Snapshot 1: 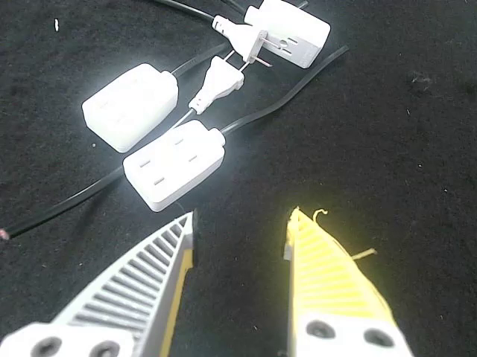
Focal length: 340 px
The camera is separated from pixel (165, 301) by 8.7 centimeters.
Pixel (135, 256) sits 9.8 centimeters from the camera.
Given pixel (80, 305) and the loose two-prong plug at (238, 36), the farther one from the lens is the loose two-prong plug at (238, 36).
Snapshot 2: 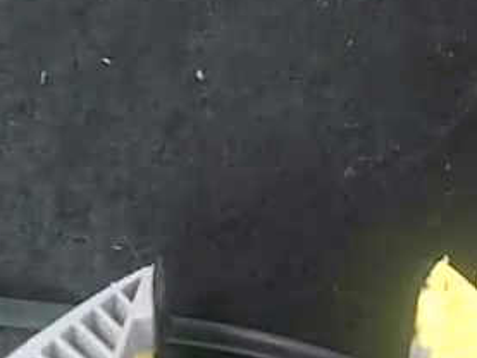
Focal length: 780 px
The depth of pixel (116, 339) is 10.3 centimeters.
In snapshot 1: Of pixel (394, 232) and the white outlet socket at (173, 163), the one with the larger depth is pixel (394, 232).
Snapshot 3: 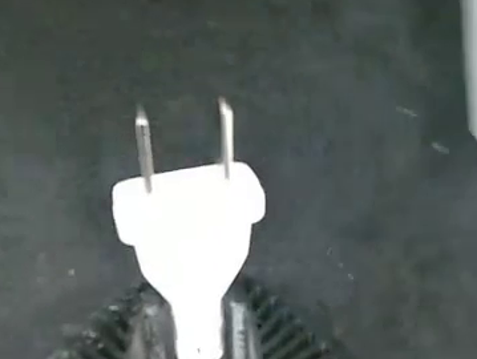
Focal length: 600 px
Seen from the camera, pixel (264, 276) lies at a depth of 13.4 centimeters.
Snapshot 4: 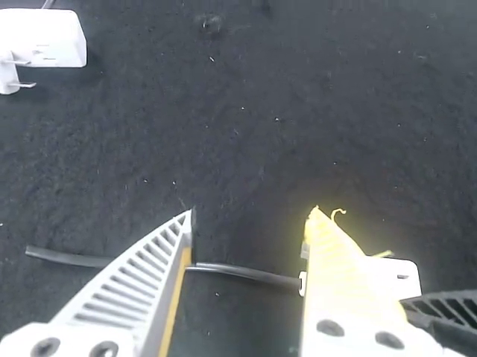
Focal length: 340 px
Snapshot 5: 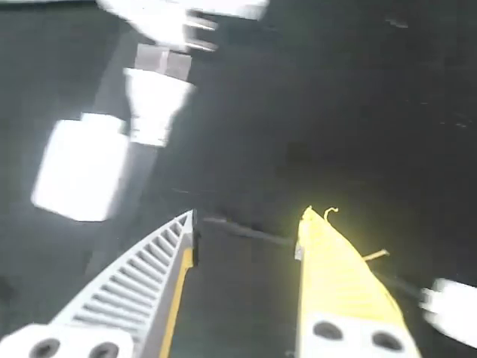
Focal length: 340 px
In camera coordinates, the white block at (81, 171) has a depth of 17.5 centimeters.
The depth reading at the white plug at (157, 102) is 18.1 centimeters.
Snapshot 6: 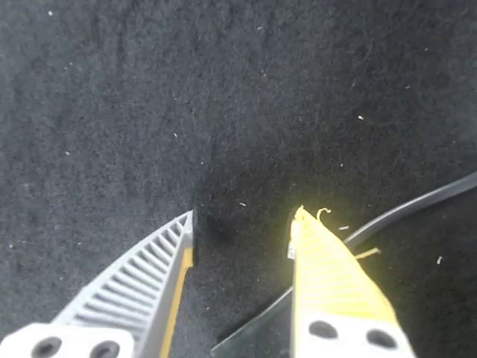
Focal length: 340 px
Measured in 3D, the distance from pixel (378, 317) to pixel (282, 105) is 7.4 centimeters.
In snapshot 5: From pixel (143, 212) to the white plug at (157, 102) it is 6.2 centimeters.
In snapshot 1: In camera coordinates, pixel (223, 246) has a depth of 18.1 centimeters.
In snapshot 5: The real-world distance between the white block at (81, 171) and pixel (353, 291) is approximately 14.4 centimeters.
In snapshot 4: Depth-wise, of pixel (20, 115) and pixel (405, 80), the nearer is pixel (20, 115).
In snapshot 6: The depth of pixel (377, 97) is 12.0 centimeters.
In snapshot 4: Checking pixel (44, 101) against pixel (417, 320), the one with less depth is pixel (417, 320).
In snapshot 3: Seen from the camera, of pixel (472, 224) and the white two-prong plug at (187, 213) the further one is pixel (472, 224).
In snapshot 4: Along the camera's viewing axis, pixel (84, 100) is 20.8 centimeters out.
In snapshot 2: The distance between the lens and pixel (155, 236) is 13.3 centimeters.
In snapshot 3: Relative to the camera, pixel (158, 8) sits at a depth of 11.1 centimeters.
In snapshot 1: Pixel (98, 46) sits 21.7 centimeters from the camera.
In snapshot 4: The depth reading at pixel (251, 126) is 21.3 centimeters.
